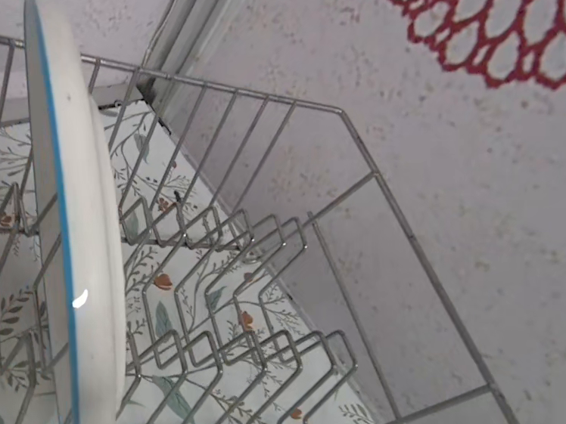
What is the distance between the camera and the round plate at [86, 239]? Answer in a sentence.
The camera is separated from the round plate at [86, 239] by 12.6 centimetres.
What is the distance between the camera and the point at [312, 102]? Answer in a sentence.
The camera is separated from the point at [312, 102] by 49.2 centimetres.
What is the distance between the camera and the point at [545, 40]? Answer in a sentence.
The camera is separated from the point at [545, 40] by 40.8 centimetres.
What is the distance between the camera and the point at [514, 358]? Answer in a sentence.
The camera is separated from the point at [514, 358] by 45.1 centimetres.
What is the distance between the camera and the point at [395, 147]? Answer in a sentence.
The camera is separated from the point at [395, 147] by 46.6 centimetres.
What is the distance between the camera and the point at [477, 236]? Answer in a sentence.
The camera is separated from the point at [477, 236] by 44.9 centimetres.
